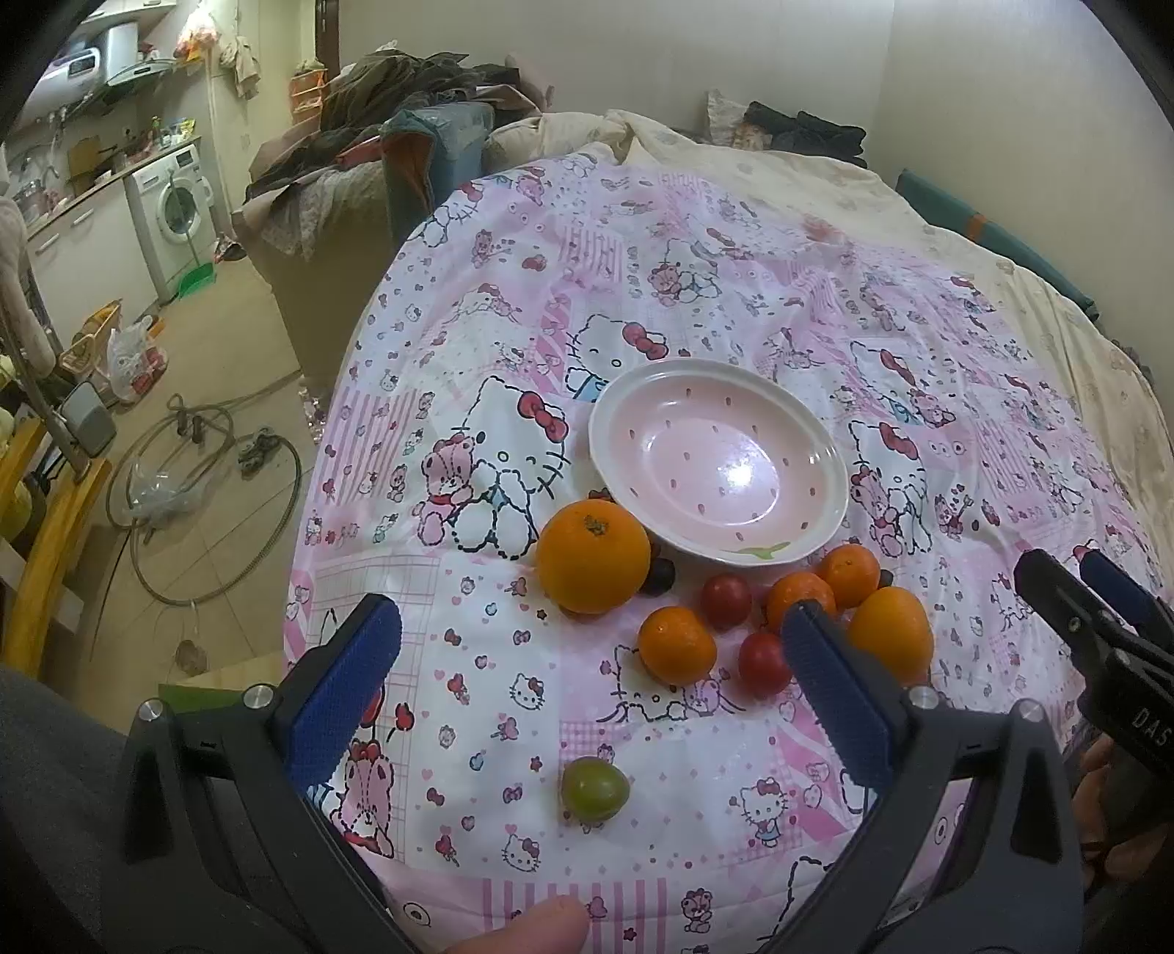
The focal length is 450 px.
Between the stem-up orange and the green plum-like fruit, the one that lies farther from the camera is the stem-up orange.
Measured across, the stem-up orange comes to 2.5 inches.
The cartoon-cat bedspread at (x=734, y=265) appears at a camera distance of 21.8 inches.
The distance between the camera and the strawberry-print plate comes out to 12.7 inches.
